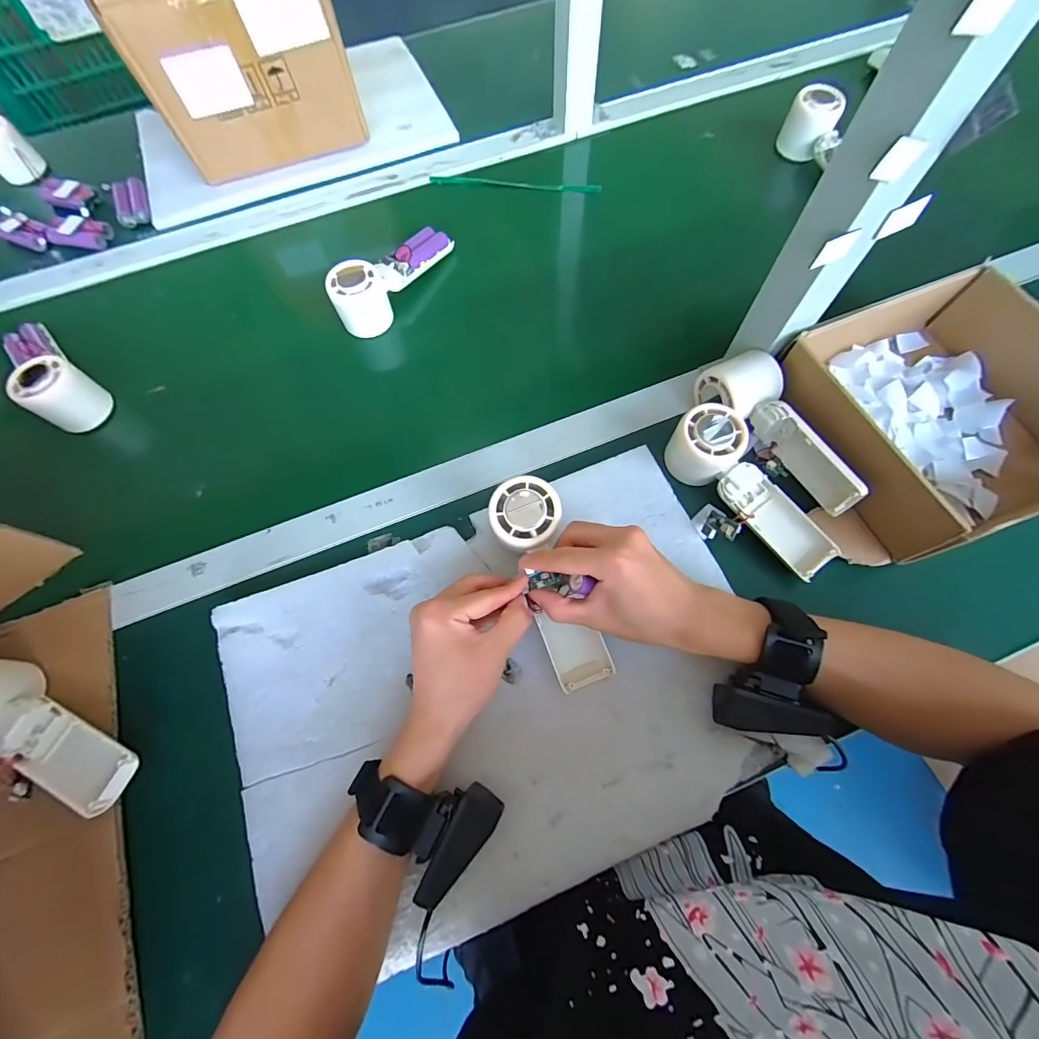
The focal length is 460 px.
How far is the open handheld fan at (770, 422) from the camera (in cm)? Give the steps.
Endpoints: (709, 365), (868, 495)
Actual size ≈ 18.1 cm
Size in the image = √((868 - 709)² + (495 - 365)²) = 205 px
Depth = focal length × actual size / size in the image = 460 × 18.1 / 205 = 40.6 cm
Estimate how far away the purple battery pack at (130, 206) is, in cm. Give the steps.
Endpoints: (125, 178), (136, 228)
Actual size ≈ 6.5 cm
Size in the image = √((136 - 125)² + (228 - 178)²) = 51 px
Depth = focal length × actual size / size in the image = 460 × 6.5 / 51 = 58.6 cm
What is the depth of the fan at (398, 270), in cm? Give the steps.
Endpoints: (327, 295), (454, 243)
Actual size ≈ 15.1 cm
Size in the image = √((454 - 327)² + (295 - 243)²) = 137 px
Depth = focal length × actual size / size in the image = 460 × 15.1 / 137 = 50.7 cm
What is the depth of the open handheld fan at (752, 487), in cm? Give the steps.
Endpoints: (679, 421), (836, 558)
Actual size ≈ 18.0 cm
Size in the image = √((836 - 679)² + (558 - 421)²) = 208 px
Depth = focal length × actual size / size in the image = 460 × 18.0 / 208 = 39.8 cm
